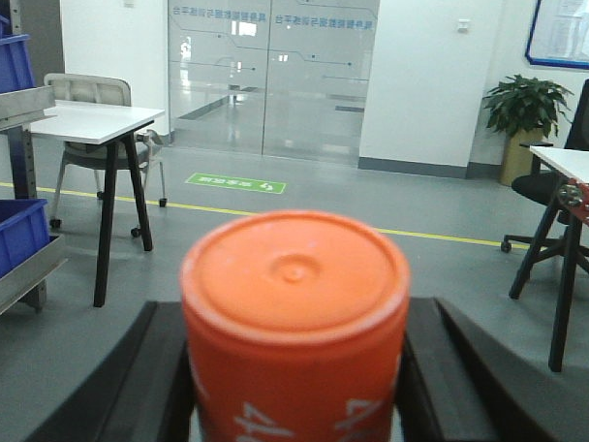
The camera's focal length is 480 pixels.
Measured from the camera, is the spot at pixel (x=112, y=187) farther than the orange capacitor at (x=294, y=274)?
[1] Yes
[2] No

1

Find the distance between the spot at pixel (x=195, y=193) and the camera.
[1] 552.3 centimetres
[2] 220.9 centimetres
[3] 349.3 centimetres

3

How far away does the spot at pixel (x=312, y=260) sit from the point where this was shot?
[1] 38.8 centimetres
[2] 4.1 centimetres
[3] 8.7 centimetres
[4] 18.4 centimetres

3

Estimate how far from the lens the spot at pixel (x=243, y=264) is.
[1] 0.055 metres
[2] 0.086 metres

2

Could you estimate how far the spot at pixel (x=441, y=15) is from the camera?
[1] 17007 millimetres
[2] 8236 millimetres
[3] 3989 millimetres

3

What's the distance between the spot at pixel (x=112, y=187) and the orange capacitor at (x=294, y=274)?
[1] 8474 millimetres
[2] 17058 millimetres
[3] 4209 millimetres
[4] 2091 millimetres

4

